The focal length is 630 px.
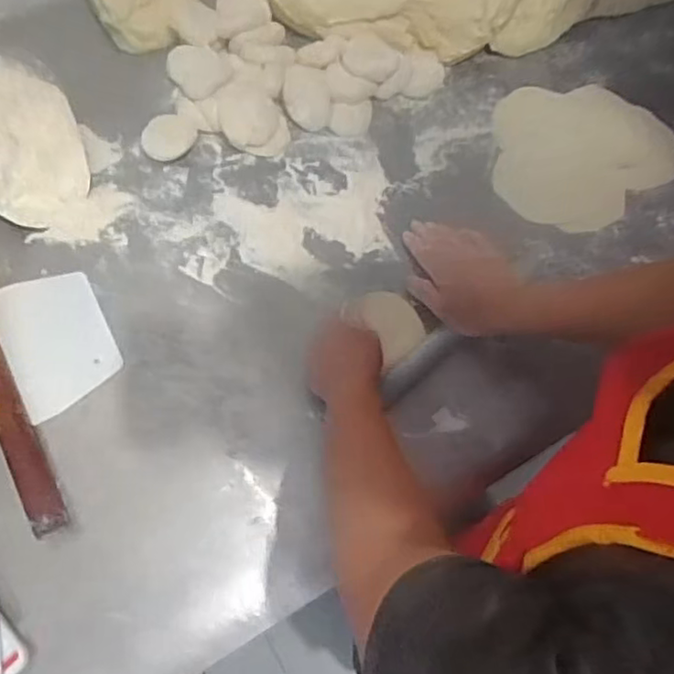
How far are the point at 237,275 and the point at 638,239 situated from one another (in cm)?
45.4

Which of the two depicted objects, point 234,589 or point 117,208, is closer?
point 234,589

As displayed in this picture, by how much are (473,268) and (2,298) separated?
494 millimetres

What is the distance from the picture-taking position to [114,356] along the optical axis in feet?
2.08

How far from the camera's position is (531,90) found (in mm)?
816

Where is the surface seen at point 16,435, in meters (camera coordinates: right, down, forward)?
(-0.300, 0.092, 0.585)

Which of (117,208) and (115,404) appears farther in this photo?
(117,208)

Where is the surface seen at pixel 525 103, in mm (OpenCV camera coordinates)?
(237, -295, 810)

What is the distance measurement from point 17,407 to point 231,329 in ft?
0.71

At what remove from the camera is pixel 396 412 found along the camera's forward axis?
2.077 ft

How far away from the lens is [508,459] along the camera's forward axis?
642 mm

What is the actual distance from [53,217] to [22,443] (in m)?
0.25

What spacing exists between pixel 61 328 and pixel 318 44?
1.505ft

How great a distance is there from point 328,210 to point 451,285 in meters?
0.17

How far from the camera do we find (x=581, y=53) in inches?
33.31

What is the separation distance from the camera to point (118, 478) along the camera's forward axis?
1.948ft

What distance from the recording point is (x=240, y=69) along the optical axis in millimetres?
759

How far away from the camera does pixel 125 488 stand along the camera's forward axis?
0.59 metres

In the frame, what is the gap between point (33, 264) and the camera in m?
0.67

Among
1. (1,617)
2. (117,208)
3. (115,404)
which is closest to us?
(1,617)

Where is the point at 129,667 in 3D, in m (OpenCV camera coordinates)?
(-0.181, 0.288, 0.539)

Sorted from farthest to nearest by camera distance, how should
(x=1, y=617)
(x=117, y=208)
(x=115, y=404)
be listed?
(x=117, y=208) → (x=115, y=404) → (x=1, y=617)

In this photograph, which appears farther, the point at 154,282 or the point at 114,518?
the point at 154,282
